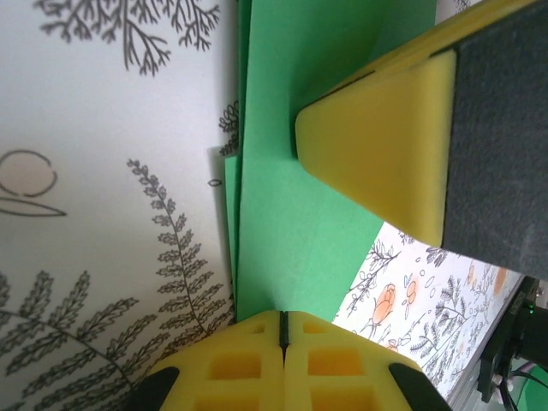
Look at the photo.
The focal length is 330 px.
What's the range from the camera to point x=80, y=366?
Around 6.1 cm.
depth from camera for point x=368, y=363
Around 6.4 cm.
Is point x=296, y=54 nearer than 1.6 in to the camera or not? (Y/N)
N.
